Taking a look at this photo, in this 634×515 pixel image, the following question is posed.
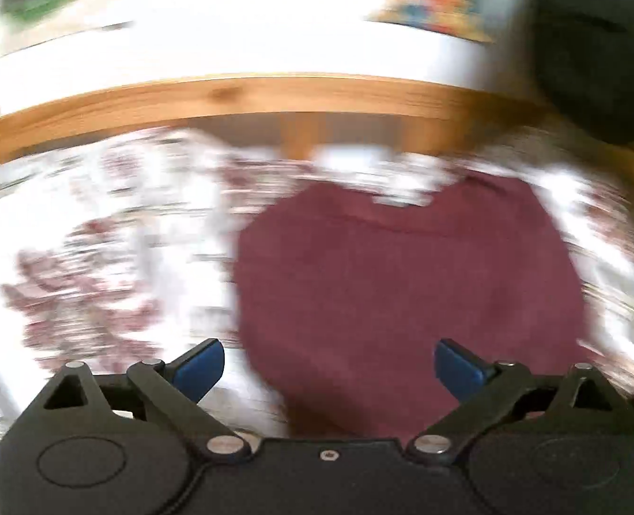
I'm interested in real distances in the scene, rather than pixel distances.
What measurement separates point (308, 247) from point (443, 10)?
46.3cm

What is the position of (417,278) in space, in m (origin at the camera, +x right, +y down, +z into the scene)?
(0.101, 0.021, 0.346)

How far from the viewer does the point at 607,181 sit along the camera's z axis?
0.39 metres

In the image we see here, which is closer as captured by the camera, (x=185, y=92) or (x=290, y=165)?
(x=185, y=92)

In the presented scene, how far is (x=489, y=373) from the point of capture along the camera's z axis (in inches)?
3.85

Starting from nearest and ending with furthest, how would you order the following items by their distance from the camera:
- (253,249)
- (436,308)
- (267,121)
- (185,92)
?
(436,308) < (253,249) < (185,92) < (267,121)

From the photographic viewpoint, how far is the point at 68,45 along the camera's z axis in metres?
0.36

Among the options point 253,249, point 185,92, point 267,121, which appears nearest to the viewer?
point 253,249

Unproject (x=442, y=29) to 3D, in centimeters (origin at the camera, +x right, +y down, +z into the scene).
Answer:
(20.7, -38.3, 47.5)

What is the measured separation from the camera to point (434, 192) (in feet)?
1.50

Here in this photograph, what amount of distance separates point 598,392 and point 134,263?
36.9cm

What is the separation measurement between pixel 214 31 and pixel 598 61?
1.635 ft

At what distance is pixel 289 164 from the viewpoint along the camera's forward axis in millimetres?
476

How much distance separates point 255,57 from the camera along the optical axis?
1.487 ft

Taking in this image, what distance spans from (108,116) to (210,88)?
0.484 ft

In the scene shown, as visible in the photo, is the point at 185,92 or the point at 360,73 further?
the point at 360,73

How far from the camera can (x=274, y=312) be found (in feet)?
1.02

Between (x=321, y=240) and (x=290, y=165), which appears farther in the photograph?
(x=290, y=165)

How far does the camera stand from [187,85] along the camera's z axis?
0.40m

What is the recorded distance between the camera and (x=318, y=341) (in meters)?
0.29

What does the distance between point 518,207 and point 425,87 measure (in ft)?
0.73

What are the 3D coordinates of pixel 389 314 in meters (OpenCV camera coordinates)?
(0.066, 0.052, 0.317)

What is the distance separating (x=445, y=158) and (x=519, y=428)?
1.712 ft
